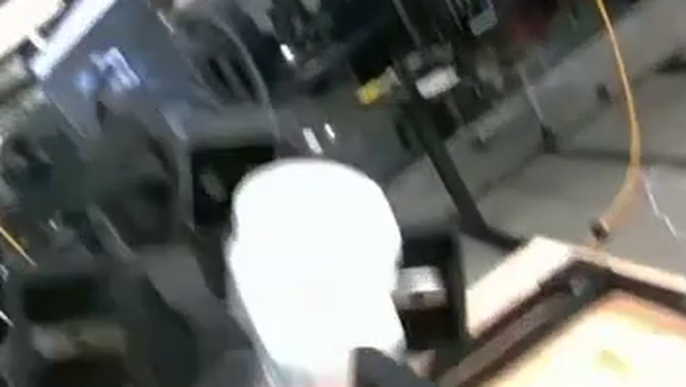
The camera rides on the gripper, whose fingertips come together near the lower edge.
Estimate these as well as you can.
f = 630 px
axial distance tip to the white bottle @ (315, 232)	6 centimeters
